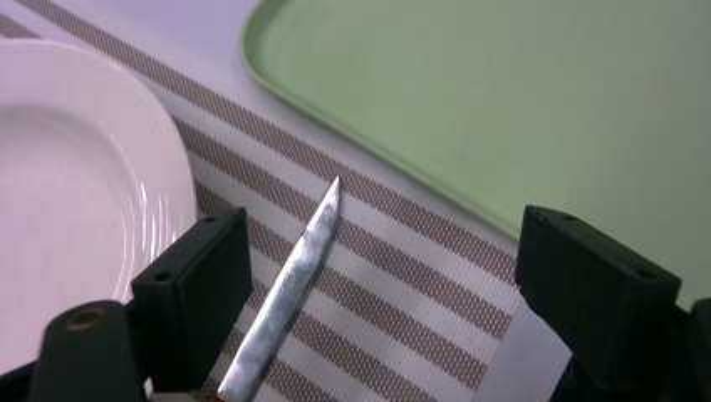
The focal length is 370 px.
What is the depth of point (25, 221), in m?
0.190
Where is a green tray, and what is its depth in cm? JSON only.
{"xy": [522, 101], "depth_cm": 18.8}
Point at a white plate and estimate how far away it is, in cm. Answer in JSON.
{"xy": [74, 186], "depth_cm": 19.3}
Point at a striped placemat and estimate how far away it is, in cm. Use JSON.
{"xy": [403, 293], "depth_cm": 16.7}
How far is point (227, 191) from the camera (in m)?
0.192
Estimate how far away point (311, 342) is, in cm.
16.6
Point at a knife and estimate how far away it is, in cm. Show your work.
Position in the image: (289, 278)
Endpoints: (271, 285), (304, 302)
Apparent size = √((304 - 271)² + (302 - 285)²) = 37 px
True size ≈ 1.7 cm
Distance = focal length · true size / apparent size = 370 · 1.7 / 37 = 17.0 cm
